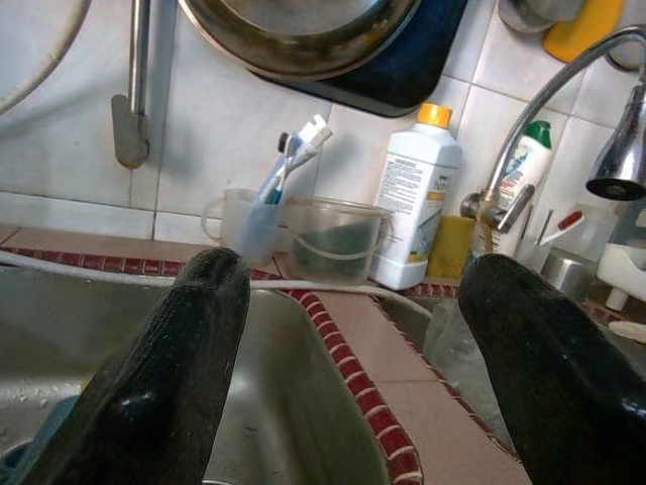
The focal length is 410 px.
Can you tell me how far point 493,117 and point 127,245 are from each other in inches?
20.43

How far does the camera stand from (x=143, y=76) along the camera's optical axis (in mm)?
411

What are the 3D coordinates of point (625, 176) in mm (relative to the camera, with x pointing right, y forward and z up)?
(279, 376, 58)

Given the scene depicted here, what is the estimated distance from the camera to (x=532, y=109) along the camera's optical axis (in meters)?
0.548

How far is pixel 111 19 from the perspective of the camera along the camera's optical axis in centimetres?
40.7

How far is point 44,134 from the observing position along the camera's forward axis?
0.424 meters

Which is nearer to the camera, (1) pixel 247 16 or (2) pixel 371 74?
(1) pixel 247 16

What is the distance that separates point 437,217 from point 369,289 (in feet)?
0.435

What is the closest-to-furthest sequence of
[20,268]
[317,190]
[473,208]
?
[20,268] < [317,190] < [473,208]

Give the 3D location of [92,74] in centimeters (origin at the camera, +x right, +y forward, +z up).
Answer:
(-24.2, 41.8, 17.0)

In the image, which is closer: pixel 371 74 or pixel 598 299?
pixel 371 74

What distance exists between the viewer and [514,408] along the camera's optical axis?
78mm

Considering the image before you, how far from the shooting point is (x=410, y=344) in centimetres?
39.0

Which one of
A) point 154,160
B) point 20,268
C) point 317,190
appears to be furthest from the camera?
point 317,190

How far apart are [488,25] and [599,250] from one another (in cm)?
39.3

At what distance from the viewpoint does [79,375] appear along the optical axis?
421 millimetres

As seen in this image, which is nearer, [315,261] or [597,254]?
[315,261]

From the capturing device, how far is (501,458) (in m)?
0.263

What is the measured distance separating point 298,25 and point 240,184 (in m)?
0.195

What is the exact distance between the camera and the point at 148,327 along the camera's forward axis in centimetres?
6.6

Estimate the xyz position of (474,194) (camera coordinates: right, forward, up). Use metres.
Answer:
(0.225, 0.614, 0.067)

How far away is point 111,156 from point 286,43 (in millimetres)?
229

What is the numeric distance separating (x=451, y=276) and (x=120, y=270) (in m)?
0.448
